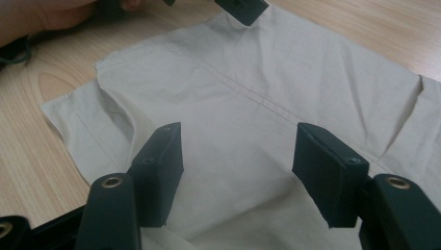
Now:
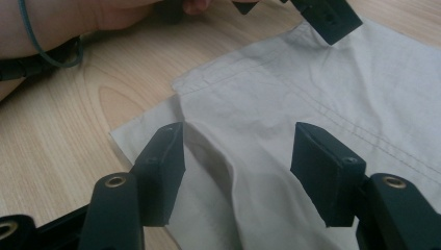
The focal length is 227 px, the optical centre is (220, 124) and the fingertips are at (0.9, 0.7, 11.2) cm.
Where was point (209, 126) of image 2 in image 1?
[123, 94]
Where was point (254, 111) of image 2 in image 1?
[163, 82]
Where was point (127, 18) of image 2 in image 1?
[71, 18]
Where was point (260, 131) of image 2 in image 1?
[168, 97]
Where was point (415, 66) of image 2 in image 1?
[305, 42]
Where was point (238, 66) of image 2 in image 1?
[154, 47]
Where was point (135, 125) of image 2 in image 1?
[64, 100]
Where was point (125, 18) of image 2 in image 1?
[69, 18]
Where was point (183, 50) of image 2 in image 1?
[120, 41]
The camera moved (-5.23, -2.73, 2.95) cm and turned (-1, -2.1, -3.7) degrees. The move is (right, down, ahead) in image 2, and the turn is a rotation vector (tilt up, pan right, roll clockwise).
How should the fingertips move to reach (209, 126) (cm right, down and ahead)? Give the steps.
Same point in image 1: (123, 94)
Lens distortion: small
Corrected for the turn = (123, 94) rotated by (1, 2.1, 3.7) degrees = (135, 85)
Parallax in x = 135 − 209 = -74 px
Pixels from centre = 135 − 220 = -85 px
Depth = (focal length × move right − pixels from centre × move ahead) ÷ parallax = (227 × (-5.23) − (-85) × 2.95) ÷ (-74) = (-1187.21 − (-250.75)) ÷ (-74) = -936.46 ÷ (-74) = 12.7 cm
Right of the camera = (x − centre x) × depth ÷ focal length = (209 − 220) × 12.7 ÷ 227 = -0.6 cm
Down from the camera = (y − centre y) × depth ÷ focal length = (126 − 124) × 12.7 ÷ 227 = 0.1 cm
Offset = (right, down, depth) − fingertips = (-0.6, 0.1, 12.7) − (0.9, 0.7, 11.2) = (-1.5, -0.6, 1.5) cm
Would closing now pinch that exact spot? no
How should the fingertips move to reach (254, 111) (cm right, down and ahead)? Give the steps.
Same point in image 1: (163, 82)
Lens distortion: small
Corrected for the turn = (163, 82) rotated by (1, 2.1, 3.7) degrees = (175, 75)
Parallax in x = 175 − 254 = -79 px
Pixels from centre = 175 − 220 = -45 px
Depth = (focal length × move right − pixels from centre × move ahead) ÷ parallax = (227 × (-5.23) − (-45) × 2.95) ÷ (-79) = (-1187.21 − (-132.75)) ÷ (-79) = -1054.46 ÷ (-79) = 13.3 cm
Right of the camera = (x − centre x) × depth ÷ focal length = (254 − 220) × 13.3 ÷ 227 = 2.0 cm
Down from the camera = (y − centre y) × depth ÷ focal length = (111 − 124) × 13.3 ÷ 227 = -0.8 cm
Offset = (right, down, depth) − fingertips = (2.0, -0.8, 13.3) − (0.9, 0.7, 11.2) = (1.1, -1.5, 2.1) cm
Would closing now pinch that exact spot? no
